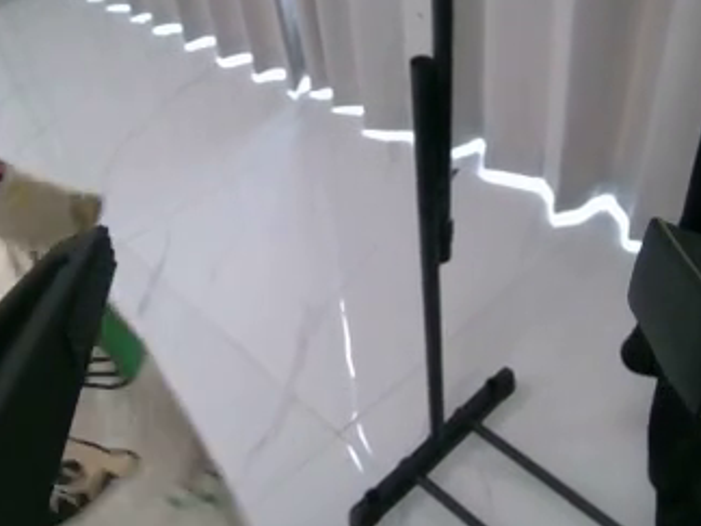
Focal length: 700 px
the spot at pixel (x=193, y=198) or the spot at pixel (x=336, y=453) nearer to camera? The spot at pixel (x=336, y=453)
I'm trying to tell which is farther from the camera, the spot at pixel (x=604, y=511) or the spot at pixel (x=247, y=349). The spot at pixel (x=247, y=349)
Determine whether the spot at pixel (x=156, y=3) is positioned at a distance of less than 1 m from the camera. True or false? False
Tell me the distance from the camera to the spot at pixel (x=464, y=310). ~1.45 m
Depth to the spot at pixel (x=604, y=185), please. ~1.49 m
